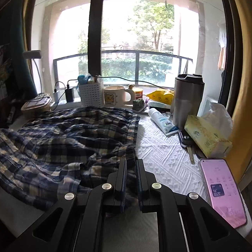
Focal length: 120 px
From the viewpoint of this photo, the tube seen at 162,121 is 34.4 cm away.
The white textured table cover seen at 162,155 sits 25.1 cm from the camera.
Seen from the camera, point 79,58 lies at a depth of 177.0 cm.
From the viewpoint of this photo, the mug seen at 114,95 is 47.6 cm away.
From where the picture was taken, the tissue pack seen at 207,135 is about 21.2 cm away.
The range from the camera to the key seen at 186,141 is 26.5 cm.
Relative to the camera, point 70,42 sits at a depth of 157.9 cm.
